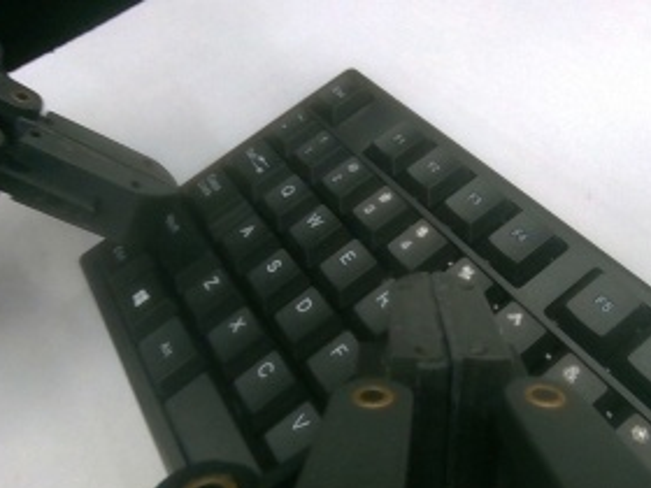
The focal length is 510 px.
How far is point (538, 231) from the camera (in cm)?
13.9
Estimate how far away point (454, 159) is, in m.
0.159
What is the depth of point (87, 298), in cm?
19.1
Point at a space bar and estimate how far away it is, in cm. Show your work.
Pixel: (196, 407)
Endpoints: (183, 445), (233, 420)
Size in pixels = √((233 - 183)² + (445 - 420)²) = 56 px
Real size ≈ 1.5 cm
Depth = focal length × real size / size in pixels = 510 × 1.5 / 56 = 13.7 cm
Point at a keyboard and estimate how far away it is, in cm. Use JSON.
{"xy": [349, 203], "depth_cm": 16.3}
